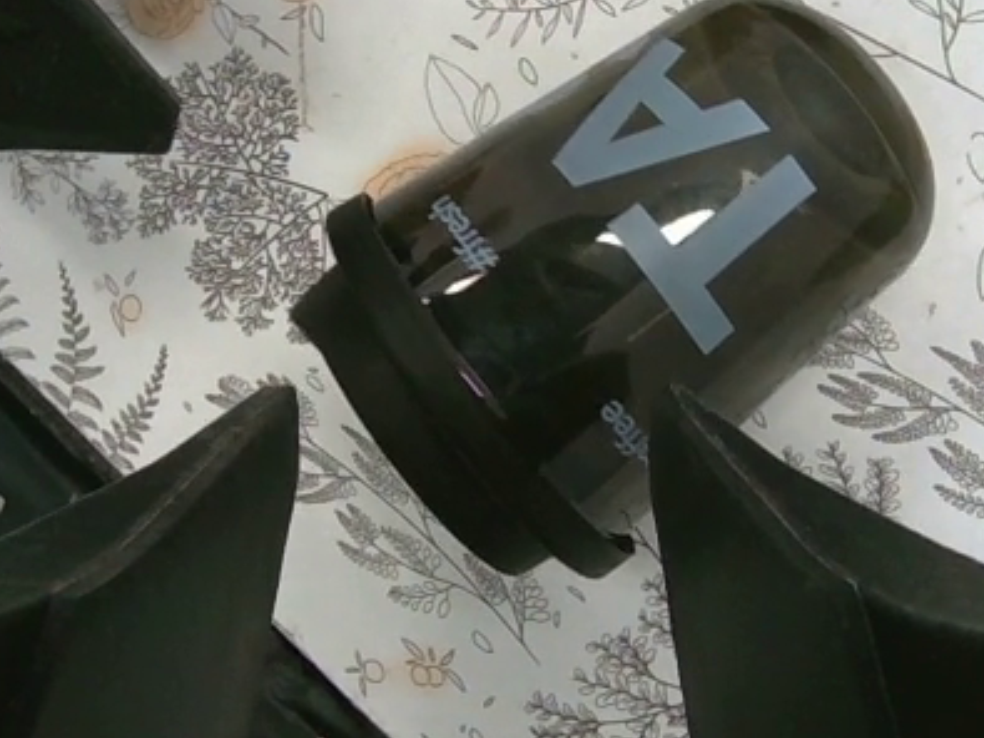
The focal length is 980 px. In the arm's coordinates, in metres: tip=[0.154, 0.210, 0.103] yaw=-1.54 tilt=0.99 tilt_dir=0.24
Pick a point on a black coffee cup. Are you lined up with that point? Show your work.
Black coffee cup: at (681, 218)
Spot straight below the gripper: (476, 410)
Offset right in the image ~ 0.030 m
Offset up in the image ~ 0.031 m
Image right, in the arm's axes = (cos(yaw), sin(yaw)) = (cos(-1.54), sin(-1.54)) = (0.031, -1.000)
Image up, in the arm's axes = (-sin(yaw), cos(yaw)) = (1.000, 0.031)
Move = offset right * image right + offset up * image up = 0.030 * (0.031, -1.000) + 0.031 * (1.000, 0.031) = (0.032, -0.029) m
Goal = tip + move = (0.154, 0.210) + (0.032, -0.029) = (0.186, 0.181) m
Distance to move = sqrt(0.032**2 + (-0.029)**2) = 0.043 m
Lined up (within 0.02 m)? 0.043 >= 0.02, so no
